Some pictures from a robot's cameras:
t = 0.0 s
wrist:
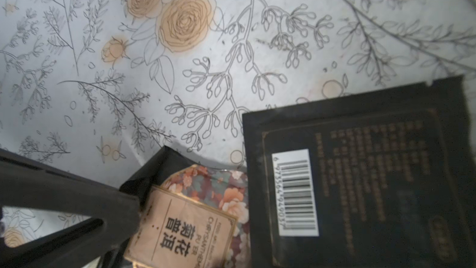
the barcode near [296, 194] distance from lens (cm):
9.3
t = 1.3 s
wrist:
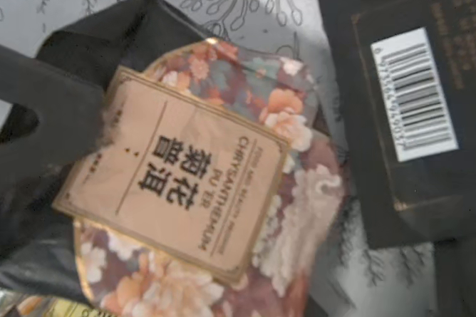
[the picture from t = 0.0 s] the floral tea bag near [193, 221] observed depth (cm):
10.2
